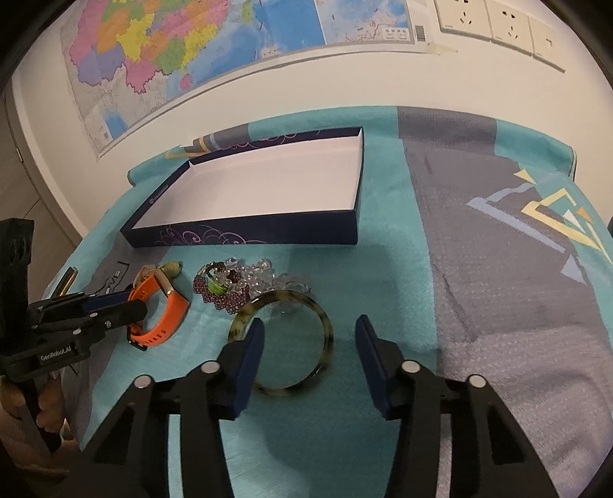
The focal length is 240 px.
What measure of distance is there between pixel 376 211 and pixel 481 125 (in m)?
0.273

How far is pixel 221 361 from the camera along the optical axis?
8.1cm

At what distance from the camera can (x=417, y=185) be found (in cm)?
20.5

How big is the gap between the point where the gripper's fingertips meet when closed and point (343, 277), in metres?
0.044

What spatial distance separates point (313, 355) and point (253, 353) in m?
0.041

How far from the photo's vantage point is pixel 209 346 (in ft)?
0.462

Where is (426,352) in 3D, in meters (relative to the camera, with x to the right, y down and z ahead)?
(0.063, 0.047, 0.109)

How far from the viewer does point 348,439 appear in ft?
0.294

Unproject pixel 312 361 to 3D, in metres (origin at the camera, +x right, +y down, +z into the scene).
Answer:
(0.002, 0.053, 0.122)

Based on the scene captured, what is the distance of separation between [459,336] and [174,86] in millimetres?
578

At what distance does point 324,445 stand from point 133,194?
608 mm

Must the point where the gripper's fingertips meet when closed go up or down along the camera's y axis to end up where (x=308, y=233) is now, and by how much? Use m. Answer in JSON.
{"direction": "up", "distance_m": 0.060}

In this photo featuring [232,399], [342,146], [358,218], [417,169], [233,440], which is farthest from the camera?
[342,146]

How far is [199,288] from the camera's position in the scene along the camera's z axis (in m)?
0.176

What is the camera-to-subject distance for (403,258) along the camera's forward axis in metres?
0.154

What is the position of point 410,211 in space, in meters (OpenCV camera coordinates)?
(0.087, -0.046, 0.183)

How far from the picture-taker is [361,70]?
0.257 metres

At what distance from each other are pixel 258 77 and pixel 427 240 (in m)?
0.371

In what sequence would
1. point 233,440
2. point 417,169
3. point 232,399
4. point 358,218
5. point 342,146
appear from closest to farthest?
point 232,399 → point 233,440 → point 358,218 → point 417,169 → point 342,146

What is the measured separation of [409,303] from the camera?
131 millimetres

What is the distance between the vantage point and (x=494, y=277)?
124 mm

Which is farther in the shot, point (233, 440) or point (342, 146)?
point (342, 146)

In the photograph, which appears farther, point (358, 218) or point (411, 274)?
point (358, 218)

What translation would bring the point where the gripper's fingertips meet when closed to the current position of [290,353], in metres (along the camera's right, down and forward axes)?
(-0.012, 0.014, -0.001)

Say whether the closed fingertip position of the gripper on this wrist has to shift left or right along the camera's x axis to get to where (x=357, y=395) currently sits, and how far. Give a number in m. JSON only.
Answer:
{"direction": "right", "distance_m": 0.024}

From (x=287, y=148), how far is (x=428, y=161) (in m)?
0.188

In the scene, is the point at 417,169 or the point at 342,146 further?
the point at 342,146
